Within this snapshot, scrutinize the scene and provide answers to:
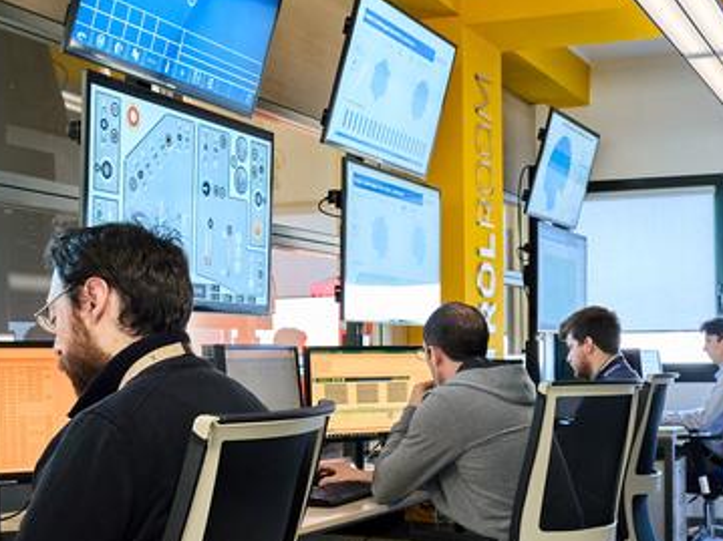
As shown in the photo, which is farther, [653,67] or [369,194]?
[653,67]

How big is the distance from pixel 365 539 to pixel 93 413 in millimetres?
2140

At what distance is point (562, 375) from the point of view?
24.2 feet

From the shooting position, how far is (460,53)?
639cm

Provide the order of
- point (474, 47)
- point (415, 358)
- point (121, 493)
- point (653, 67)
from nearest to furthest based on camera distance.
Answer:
point (121, 493) < point (415, 358) < point (474, 47) < point (653, 67)

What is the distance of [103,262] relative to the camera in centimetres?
215

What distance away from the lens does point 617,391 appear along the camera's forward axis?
315 cm

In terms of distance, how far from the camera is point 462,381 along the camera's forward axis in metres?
3.37

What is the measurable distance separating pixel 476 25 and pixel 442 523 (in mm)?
3467

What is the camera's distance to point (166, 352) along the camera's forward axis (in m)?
2.07

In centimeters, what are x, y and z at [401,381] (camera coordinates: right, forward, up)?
(14, 438, -39)

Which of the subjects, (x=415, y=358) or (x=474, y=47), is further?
(x=474, y=47)

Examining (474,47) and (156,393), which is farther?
(474,47)

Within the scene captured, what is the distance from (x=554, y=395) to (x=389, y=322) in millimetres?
2182

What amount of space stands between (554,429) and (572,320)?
9.15ft

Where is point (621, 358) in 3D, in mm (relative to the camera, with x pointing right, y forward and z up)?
(1233, 5969, -425)

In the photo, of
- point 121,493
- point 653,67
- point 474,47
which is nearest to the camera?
point 121,493

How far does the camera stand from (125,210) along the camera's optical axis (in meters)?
3.54

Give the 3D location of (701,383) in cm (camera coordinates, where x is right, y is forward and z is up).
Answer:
(221, 814, -74)

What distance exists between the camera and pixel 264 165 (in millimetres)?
4241

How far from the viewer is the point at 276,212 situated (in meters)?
5.03

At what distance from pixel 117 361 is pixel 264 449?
0.36 metres

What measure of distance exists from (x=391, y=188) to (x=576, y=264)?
2.82m
